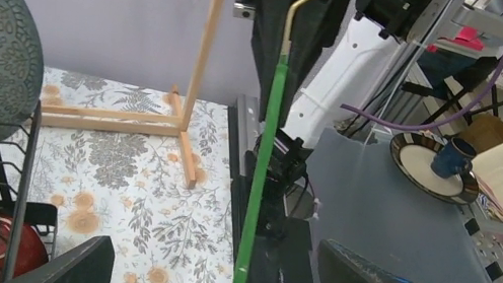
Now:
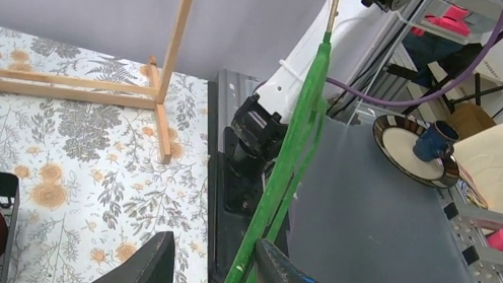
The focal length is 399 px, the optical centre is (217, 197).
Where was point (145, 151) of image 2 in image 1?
[171, 177]
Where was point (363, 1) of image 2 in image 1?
[380, 34]
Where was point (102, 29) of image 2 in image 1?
[127, 62]
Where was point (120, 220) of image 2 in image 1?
[150, 245]
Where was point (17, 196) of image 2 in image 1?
[56, 224]
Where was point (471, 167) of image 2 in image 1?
[491, 180]
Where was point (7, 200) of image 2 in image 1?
[45, 228]
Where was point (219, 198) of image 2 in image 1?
[243, 220]
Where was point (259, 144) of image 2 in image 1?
[281, 168]
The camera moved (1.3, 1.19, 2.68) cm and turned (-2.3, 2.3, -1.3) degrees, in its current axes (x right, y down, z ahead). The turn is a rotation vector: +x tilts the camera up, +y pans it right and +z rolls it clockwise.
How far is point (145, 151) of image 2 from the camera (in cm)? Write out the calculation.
Match in image 1: (171, 177)
Lens distortion: small
With the camera's turn undone = (171, 177) rotated by (2.3, -2.3, 1.3) degrees = (155, 160)
Parallax in x = 155 − 145 = 10 px
Pixels from centre = 155 − 217 = -62 px
Depth = (focal length × move right − pixels from centre × move ahead) / parallax = (399 × 1.3 − (-62) × 2.68) / 10 = (518.7 − (-166.16)) / 10 = 684.86 / 10 = 68.5 cm
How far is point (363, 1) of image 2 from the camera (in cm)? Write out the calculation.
Match in image 1: (380, 34)
Lens distortion: small
With the camera's turn undone = (380, 34) rotated by (2.3, -2.3, 1.3) degrees = (368, 21)
Parallax in y = 21 − 1 = 20 px
Pixels from centre = 21 − 197 = -176 px
Depth = (focal length × move down − pixels from centre × move ahead) / parallax = (399 × 1.19 − (-176) × 2.68) / 20 = (474.81 − (-471.68)) / 20 = 946.49 / 20 = 47.3 cm
